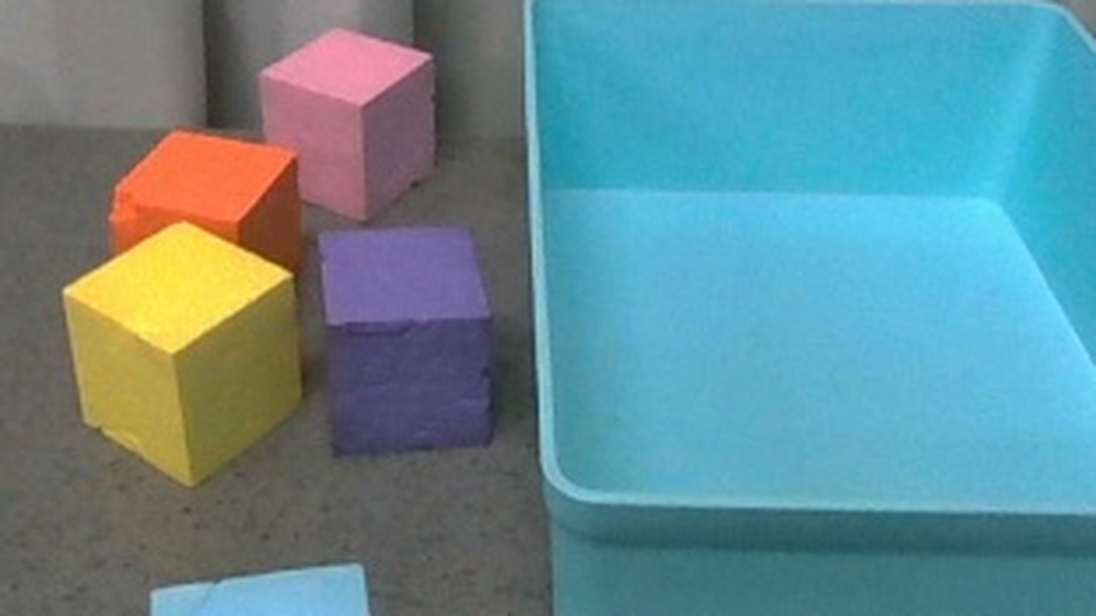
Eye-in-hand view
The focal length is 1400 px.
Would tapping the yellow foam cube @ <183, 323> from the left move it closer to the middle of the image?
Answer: Yes.
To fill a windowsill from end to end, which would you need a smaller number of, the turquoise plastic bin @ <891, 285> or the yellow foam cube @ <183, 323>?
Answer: The turquoise plastic bin.
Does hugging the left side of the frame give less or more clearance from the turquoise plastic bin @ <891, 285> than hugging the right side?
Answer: More.
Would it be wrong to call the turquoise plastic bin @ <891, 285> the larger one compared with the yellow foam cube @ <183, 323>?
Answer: No.
